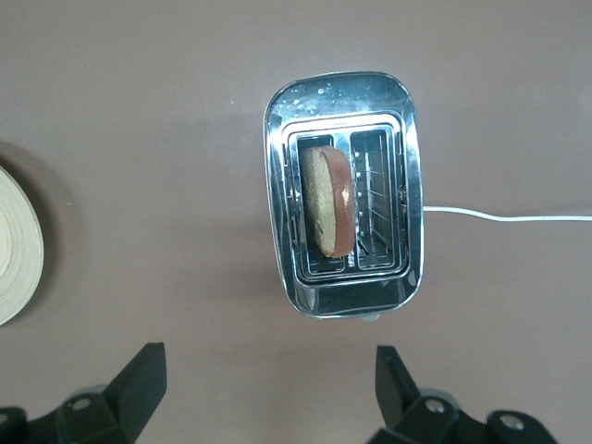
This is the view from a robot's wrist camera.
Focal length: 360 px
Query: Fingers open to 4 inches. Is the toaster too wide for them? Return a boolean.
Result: True
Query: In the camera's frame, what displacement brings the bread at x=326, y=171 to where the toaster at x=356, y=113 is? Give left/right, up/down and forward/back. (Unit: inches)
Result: Right 1.2 inches, then up 2.4 inches, then forward 1.0 inches.
